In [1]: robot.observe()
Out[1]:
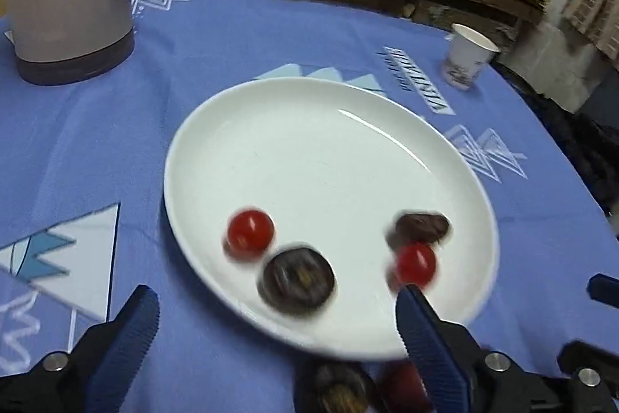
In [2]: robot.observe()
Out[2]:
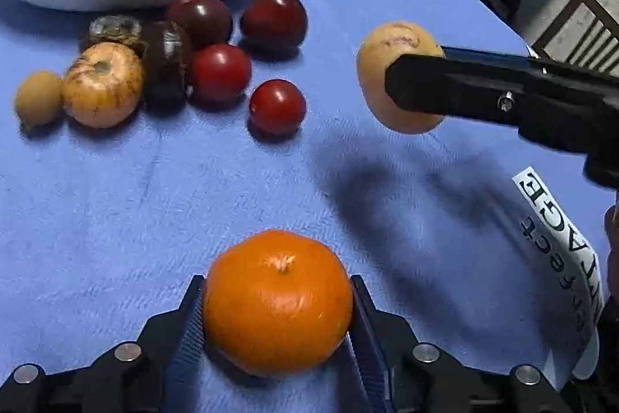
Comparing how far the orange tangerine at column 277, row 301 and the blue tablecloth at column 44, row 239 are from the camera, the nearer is the orange tangerine.
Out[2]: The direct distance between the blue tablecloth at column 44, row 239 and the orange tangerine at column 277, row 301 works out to 0.099 m.
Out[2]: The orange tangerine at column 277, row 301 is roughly 0.045 m across.
